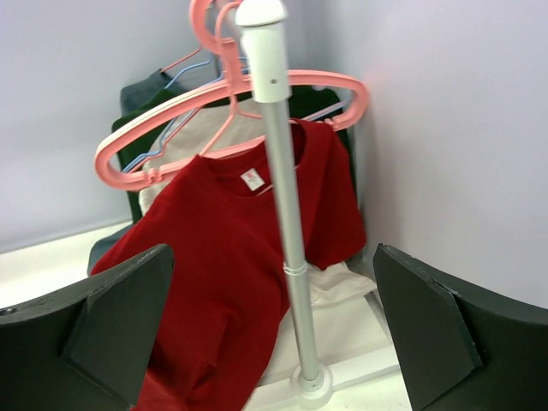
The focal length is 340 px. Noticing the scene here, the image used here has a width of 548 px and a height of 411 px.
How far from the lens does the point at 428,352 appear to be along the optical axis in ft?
0.31

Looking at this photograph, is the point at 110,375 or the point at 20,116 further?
the point at 20,116

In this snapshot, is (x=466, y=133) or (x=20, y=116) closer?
(x=466, y=133)

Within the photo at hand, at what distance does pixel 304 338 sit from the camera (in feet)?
1.27

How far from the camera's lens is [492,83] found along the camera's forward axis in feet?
0.98

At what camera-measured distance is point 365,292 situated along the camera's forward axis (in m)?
0.59

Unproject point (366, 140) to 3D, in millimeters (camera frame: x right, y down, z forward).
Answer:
(164, -108, 575)

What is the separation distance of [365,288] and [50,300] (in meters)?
0.56

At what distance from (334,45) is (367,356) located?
518 millimetres

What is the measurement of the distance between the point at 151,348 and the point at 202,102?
0.37 meters

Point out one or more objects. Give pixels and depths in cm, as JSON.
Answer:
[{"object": "rack pole", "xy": [282, 171], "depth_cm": 26.3}]

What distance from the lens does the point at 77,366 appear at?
0.08 meters

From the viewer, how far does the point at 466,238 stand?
0.39 metres

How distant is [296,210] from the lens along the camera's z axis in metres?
0.29

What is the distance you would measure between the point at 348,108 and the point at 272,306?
0.33 metres

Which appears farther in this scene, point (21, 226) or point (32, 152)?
point (21, 226)

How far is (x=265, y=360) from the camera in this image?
48.3cm

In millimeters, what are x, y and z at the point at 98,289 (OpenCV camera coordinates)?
(-47, 24, 92)
